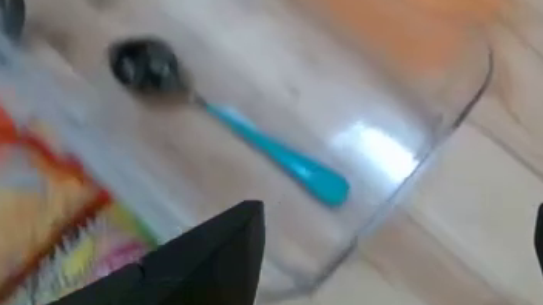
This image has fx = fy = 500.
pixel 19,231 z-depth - 26.6cm
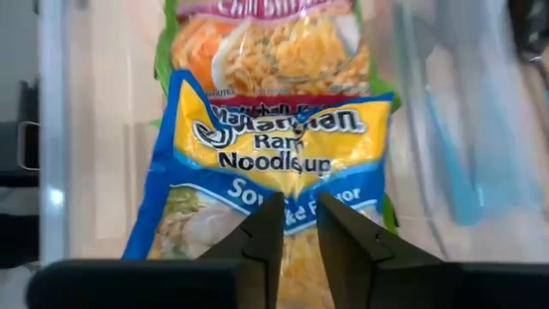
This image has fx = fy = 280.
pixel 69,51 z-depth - 30.0cm
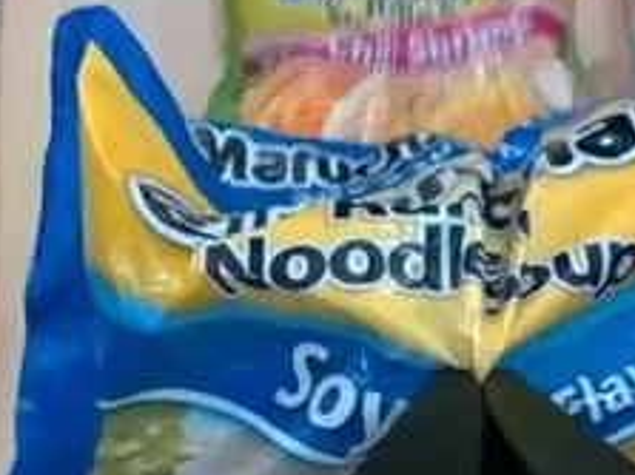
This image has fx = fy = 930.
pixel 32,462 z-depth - 12.8cm
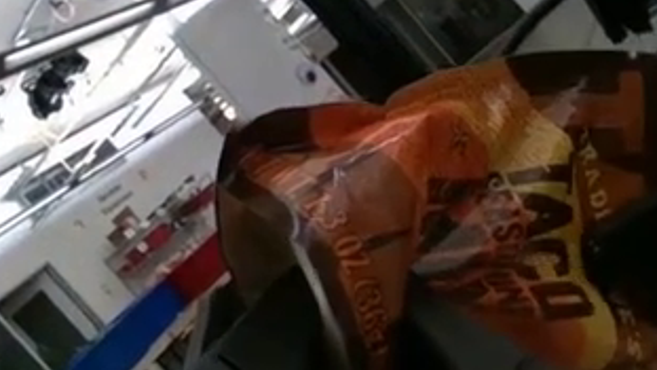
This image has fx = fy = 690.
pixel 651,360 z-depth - 14.1cm
